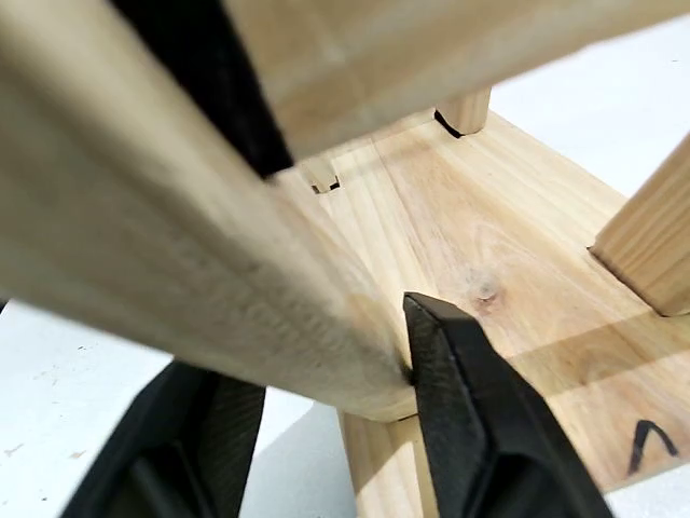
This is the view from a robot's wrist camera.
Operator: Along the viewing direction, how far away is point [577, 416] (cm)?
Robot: 10.3 centimetres
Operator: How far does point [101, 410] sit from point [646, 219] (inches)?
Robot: 9.8 inches
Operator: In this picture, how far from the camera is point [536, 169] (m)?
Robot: 0.187 metres
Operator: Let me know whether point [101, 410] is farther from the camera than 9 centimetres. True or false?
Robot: true
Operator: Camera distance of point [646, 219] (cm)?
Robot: 11.8 centimetres
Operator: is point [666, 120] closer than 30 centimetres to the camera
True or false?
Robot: true
